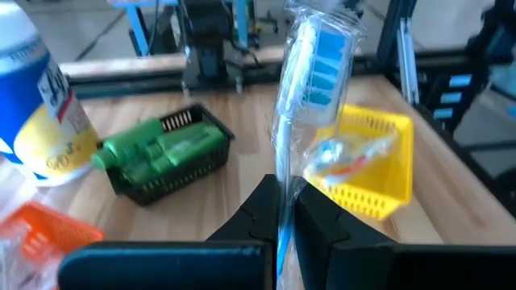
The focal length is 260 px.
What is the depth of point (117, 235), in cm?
30.5
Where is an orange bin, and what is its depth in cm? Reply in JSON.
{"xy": [58, 233], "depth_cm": 28.1}
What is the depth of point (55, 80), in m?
0.312
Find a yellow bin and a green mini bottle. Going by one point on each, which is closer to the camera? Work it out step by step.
Yellow bin: pixel (373, 193), depth: about 26.7 cm
Green mini bottle: pixel (122, 145), depth: about 31.5 cm
Compare the depths: 26.7 < 31.5
Closer to the camera: yellow bin
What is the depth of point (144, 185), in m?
0.302
